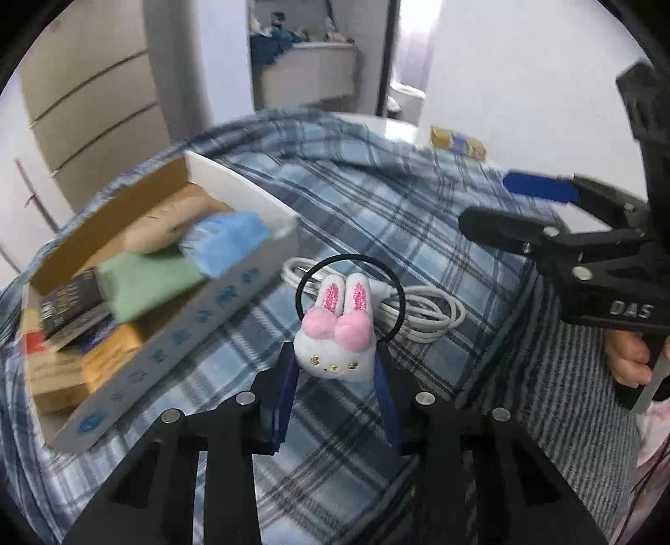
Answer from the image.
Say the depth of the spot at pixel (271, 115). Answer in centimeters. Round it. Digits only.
27

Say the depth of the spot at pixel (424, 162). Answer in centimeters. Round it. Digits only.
24

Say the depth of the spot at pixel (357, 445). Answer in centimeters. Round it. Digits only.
12

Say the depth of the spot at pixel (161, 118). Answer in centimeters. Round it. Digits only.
70

